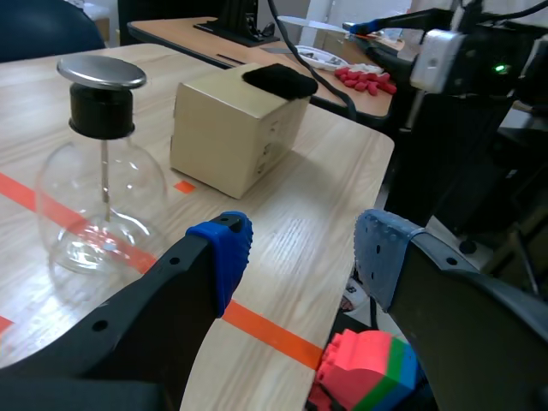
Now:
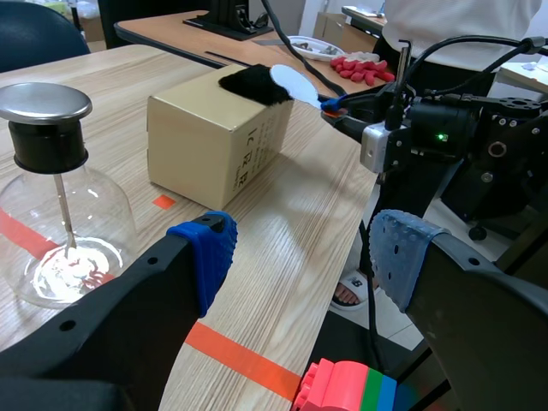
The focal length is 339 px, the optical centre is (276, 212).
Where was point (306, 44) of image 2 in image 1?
[311, 54]
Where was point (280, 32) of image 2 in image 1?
[287, 40]
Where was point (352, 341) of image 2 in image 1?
hidden
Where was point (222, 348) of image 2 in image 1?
[247, 321]
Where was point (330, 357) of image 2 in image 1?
hidden
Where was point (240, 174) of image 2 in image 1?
[259, 163]
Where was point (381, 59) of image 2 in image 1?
[384, 71]
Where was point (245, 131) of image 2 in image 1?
[269, 121]
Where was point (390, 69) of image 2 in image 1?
[392, 81]
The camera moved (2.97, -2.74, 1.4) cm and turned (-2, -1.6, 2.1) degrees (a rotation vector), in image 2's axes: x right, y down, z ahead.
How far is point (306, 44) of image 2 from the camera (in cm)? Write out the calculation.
Same point in image 1: (311, 54)
Lens distortion: small
Without the rotation = (311, 54) rotated by (2, 1.6, -2.1) degrees = (315, 37)
Disparity in x = 315 − 306 = 9 px, too small to triangulate
Estimated depth ≈ 95.8 cm
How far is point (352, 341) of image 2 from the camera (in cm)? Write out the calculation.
Same point in image 1: hidden, so can't triangulate
Estimated depth ≈ 52.3 cm
